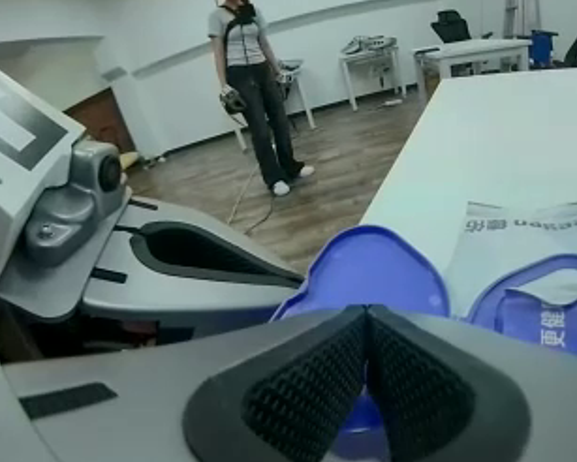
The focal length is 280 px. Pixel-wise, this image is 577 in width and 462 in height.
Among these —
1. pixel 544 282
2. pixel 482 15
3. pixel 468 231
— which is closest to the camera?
pixel 544 282

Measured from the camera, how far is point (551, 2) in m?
1.540

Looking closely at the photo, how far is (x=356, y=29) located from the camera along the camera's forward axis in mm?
3188

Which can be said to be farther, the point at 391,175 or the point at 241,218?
the point at 241,218

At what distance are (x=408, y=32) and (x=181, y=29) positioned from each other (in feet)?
10.801

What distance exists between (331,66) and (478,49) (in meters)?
2.876

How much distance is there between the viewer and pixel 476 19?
2799 mm

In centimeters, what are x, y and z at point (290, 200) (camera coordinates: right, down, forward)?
(1.0, -22.2, 208.8)

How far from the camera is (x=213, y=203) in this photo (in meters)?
2.483

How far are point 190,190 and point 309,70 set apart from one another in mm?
2328

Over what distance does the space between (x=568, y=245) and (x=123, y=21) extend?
16.814 feet

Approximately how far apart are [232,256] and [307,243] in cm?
148.3

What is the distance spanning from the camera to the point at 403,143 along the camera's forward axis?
221.8 cm

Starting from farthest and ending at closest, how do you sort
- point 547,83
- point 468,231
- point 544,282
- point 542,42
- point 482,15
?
point 482,15 → point 542,42 → point 547,83 → point 468,231 → point 544,282

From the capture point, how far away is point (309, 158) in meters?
2.600

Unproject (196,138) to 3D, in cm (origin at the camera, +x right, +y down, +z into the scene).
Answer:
(-148.3, -138.6, 434.4)

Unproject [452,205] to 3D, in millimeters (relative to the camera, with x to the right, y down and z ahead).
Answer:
(138, -17, 214)

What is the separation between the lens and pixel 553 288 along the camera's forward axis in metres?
0.096

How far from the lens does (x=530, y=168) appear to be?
0.206 metres

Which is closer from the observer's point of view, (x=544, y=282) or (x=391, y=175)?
(x=544, y=282)

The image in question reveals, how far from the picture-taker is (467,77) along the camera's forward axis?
559mm

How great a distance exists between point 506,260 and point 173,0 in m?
4.723

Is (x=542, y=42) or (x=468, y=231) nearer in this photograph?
(x=468, y=231)
